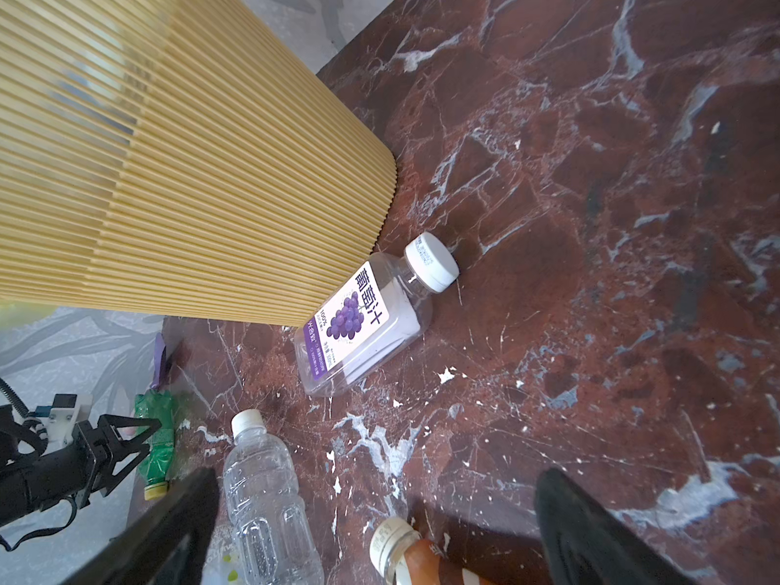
If the goal is to move the gripper away from the brown bottle at [407, 559], is the correct sideways direction left or right?
Left.
If the camera-carrying gripper advances 100 mm, do the fingertips travel past the point even with the brown bottle at [407, 559]? (yes/no)
Yes.
In screen terms, is the grape-label bottle at [375, 314] up or down from the brown bottle at [407, 559]?
Up.
